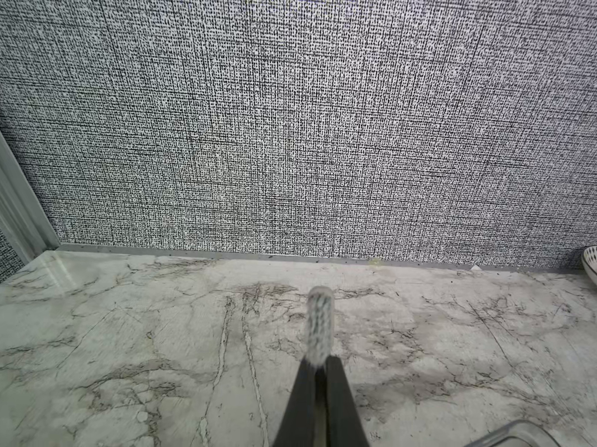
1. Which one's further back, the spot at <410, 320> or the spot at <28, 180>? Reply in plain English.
It would be the spot at <28, 180>.
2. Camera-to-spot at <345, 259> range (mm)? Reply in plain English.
It's roughly 460 millimetres from the lens.
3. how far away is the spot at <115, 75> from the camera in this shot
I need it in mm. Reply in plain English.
379 millimetres, roughly.
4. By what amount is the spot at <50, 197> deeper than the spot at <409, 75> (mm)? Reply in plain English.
The spot at <50, 197> sits 115 millimetres further back.
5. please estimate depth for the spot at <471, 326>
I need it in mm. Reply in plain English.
Its depth is about 338 millimetres.
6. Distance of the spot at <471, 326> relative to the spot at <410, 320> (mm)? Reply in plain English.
Approximately 87 millimetres.
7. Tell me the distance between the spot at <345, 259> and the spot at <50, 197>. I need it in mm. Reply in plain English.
Estimated: 532 millimetres.
